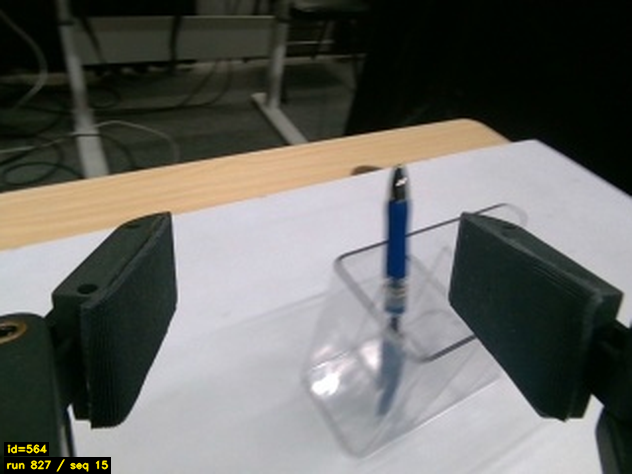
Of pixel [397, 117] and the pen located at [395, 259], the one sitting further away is pixel [397, 117].
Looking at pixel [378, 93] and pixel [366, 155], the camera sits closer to pixel [366, 155].
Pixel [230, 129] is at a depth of 168.6 cm.
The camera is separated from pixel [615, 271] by 40.0 cm.
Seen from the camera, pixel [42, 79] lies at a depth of 172.5 cm.
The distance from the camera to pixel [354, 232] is 37.4 cm.
